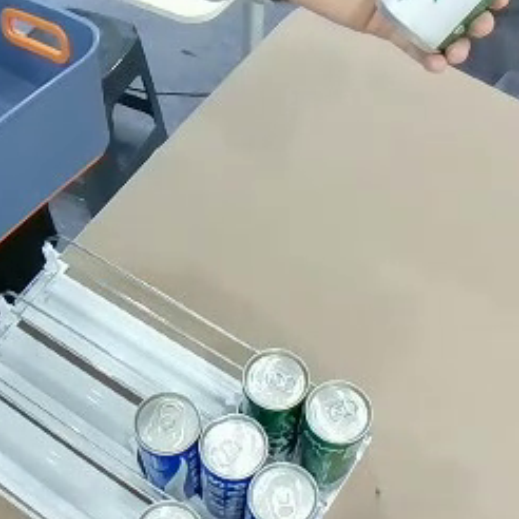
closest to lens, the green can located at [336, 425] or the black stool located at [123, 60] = The green can
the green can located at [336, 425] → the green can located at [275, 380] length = 58 mm
